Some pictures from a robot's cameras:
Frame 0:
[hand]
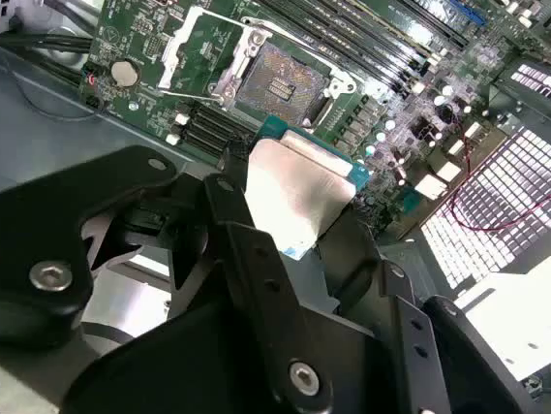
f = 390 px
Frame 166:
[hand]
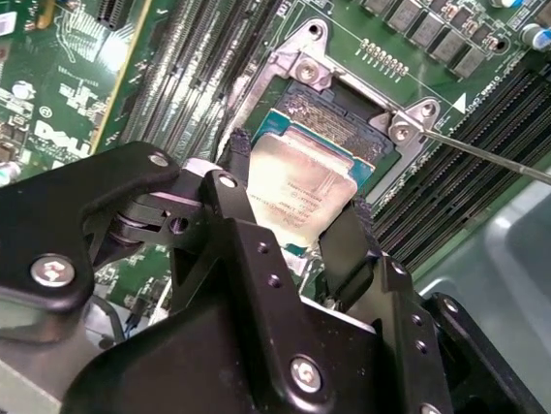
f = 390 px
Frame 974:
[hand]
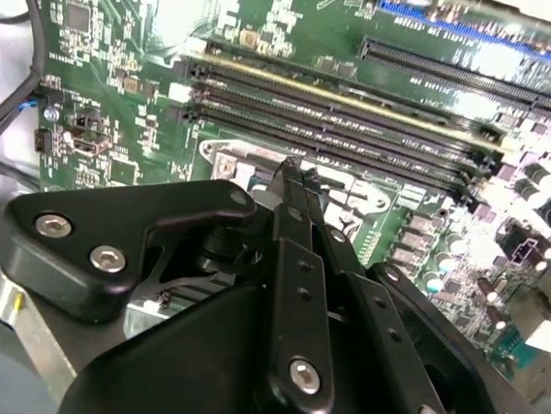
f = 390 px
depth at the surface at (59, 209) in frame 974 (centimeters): 7.5
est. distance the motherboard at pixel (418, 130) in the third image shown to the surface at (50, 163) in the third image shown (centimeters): 20.1
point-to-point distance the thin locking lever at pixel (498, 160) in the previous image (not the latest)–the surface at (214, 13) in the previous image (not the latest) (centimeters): 10.9
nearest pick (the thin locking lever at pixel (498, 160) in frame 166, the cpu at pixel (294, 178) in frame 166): thin locking lever
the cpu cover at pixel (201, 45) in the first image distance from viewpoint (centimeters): 29.2
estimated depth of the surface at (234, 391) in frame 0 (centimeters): 6.2
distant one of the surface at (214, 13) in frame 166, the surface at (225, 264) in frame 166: surface at (214, 13) in frame 166
